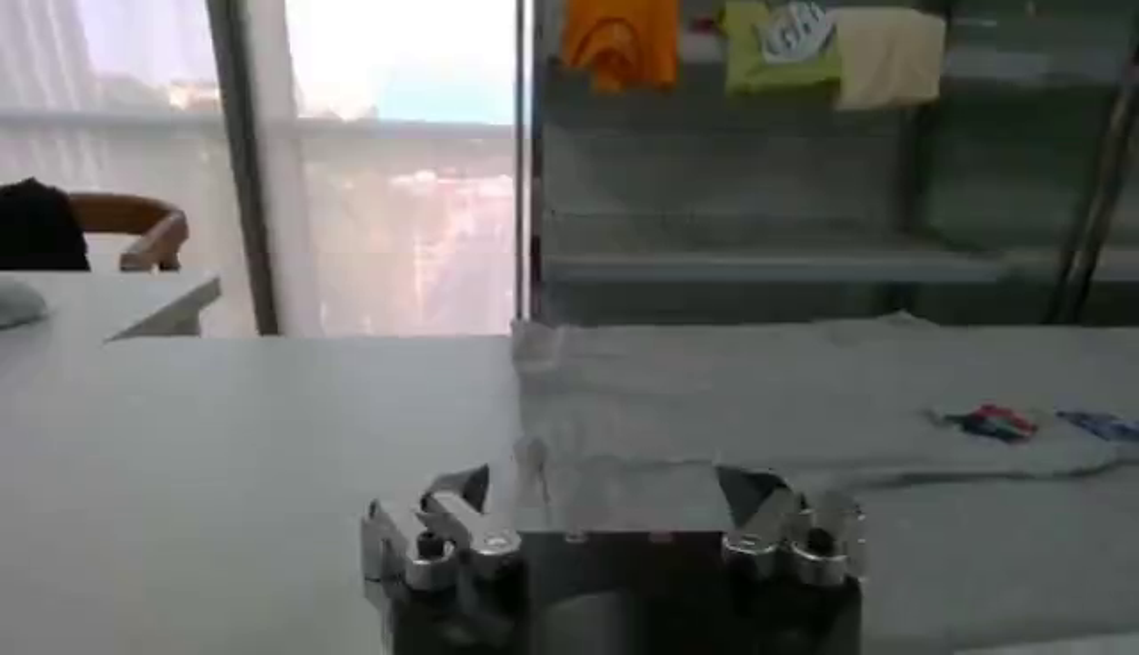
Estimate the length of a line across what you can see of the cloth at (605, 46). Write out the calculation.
Physical size ≈ 17.9 cm
Edges: (563, 46), (677, 46)
Size in pixels = 677 - 563 = 114 px
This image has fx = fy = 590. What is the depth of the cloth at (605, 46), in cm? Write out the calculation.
Depth = focal length × physical size / size in pixels = 590 × 17.9 / 114 = 92.6 cm
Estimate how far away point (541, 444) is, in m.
0.328
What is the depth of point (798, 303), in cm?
146.9
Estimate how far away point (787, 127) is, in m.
1.356
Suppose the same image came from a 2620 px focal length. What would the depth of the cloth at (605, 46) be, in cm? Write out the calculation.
Depth = focal length × physical size / size in pixels = 2620 × 17.9 / 114 = 411.4 cm
